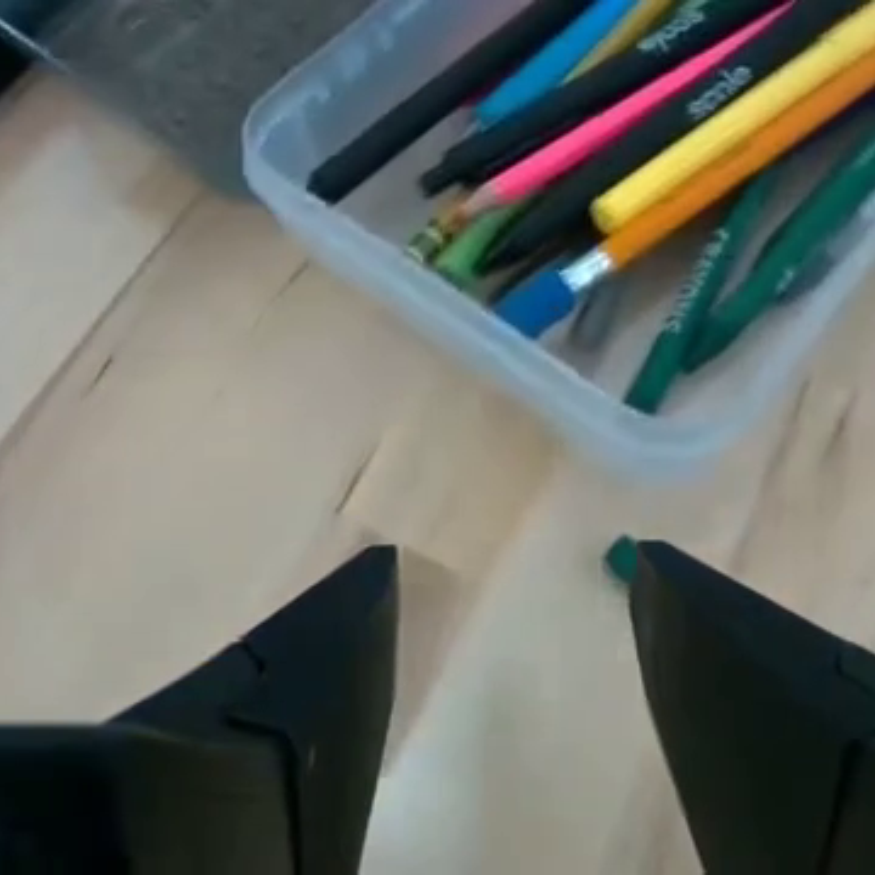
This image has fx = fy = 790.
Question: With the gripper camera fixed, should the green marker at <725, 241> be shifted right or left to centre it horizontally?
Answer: left

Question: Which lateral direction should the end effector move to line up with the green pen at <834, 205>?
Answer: right

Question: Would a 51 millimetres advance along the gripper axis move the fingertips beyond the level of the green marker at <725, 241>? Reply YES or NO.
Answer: NO.

